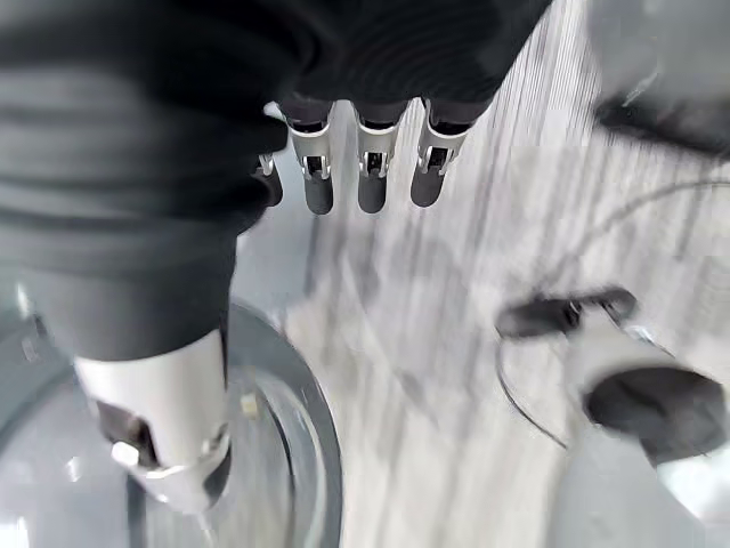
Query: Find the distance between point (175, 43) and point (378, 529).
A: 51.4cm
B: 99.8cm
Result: B: 99.8cm
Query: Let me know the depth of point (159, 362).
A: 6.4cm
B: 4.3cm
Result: A: 6.4cm
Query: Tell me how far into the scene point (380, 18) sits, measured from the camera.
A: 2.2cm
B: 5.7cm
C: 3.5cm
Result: B: 5.7cm
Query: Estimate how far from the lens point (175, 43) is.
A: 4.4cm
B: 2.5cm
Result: A: 4.4cm
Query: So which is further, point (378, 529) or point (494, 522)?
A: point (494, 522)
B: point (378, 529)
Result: B: point (378, 529)
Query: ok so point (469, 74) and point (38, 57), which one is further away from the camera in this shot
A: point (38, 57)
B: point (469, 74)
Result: B: point (469, 74)
